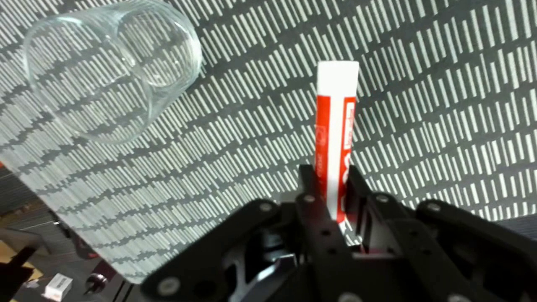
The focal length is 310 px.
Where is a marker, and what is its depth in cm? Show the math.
Pixel: (335, 130)
Edges: (315, 139), (351, 142)
Span in pixels = √((351 - 315)² + (142 - 139)²) = 36 px
Physical span ≈ 1.7 cm
Depth = focal length · physical span / span in pixels = 310 · 1.7 / 36 = 14.6 cm
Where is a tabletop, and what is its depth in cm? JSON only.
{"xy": [251, 134], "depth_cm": 27.9}
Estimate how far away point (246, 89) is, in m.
0.26
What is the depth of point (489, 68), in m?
0.21
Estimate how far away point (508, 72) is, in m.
0.21
